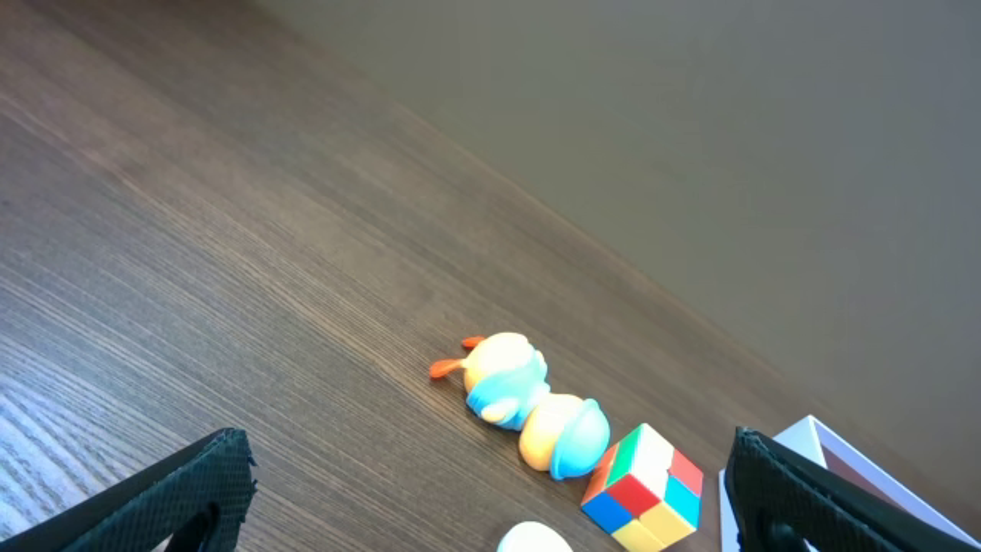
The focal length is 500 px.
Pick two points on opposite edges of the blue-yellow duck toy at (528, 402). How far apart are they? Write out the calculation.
Real size ≈ 12.2 cm
Edges: (463, 343), (595, 462)
Size in pixels = √((595 - 463)² + (462 - 343)²) = 178 px
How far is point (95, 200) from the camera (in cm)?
28.9
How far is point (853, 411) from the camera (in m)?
0.636
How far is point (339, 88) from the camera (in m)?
0.561
